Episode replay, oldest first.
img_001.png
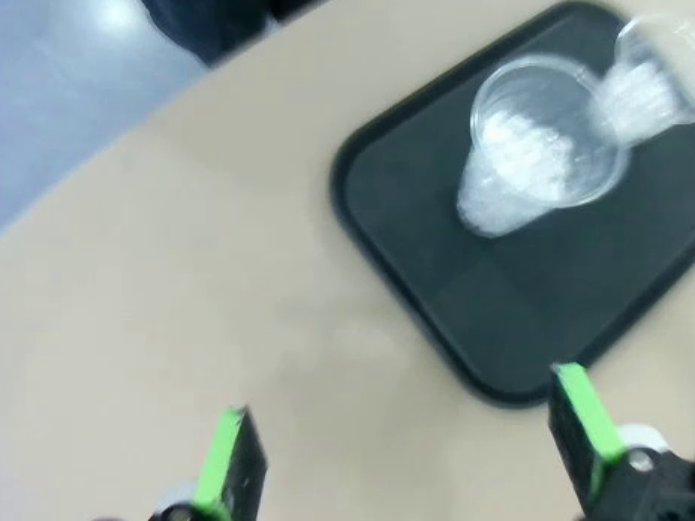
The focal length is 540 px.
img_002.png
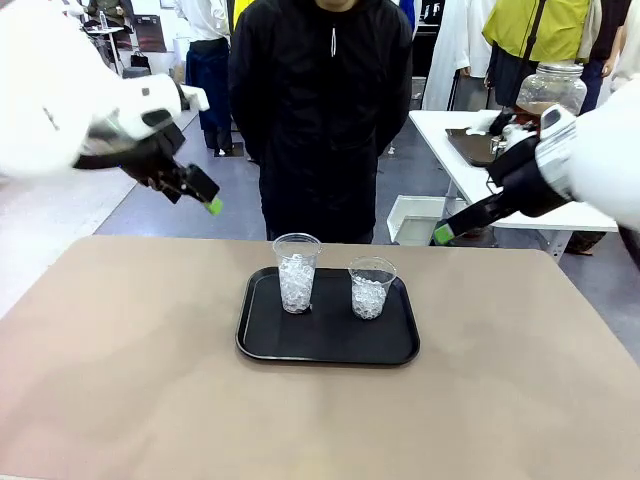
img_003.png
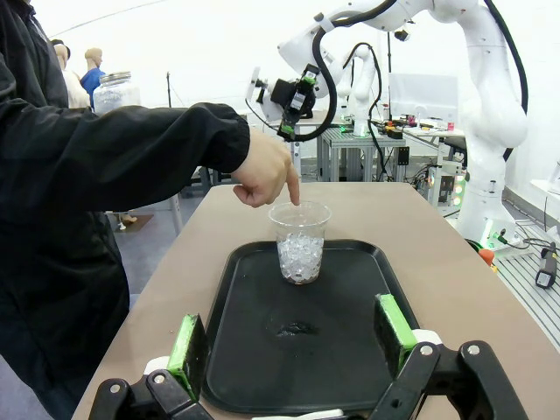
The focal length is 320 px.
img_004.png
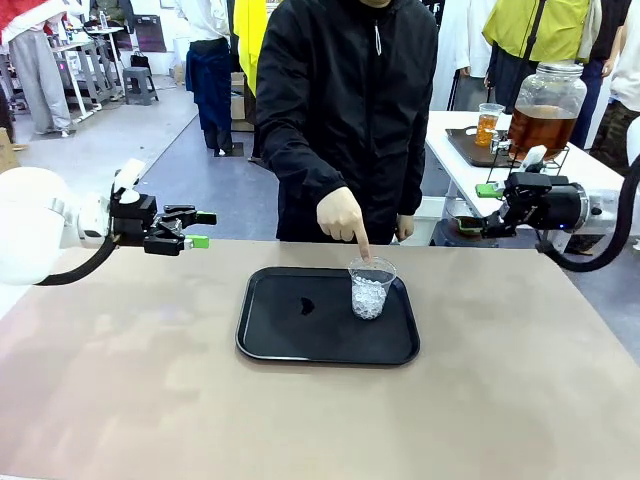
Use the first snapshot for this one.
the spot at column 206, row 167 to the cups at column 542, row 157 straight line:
27.2 cm
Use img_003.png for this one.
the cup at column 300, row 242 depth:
43.1 cm
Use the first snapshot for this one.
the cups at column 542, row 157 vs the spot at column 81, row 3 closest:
the cups at column 542, row 157
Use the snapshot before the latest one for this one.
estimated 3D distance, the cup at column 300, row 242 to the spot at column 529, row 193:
314.7 cm
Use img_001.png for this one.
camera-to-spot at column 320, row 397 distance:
40.8 cm
